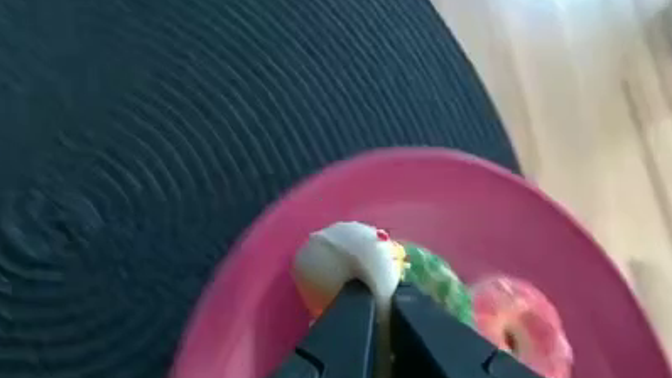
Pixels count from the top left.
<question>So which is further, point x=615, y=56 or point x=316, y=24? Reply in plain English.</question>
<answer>Probably point x=615, y=56.</answer>
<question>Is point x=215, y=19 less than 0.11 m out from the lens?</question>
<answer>no</answer>
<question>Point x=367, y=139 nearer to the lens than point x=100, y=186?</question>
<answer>no</answer>
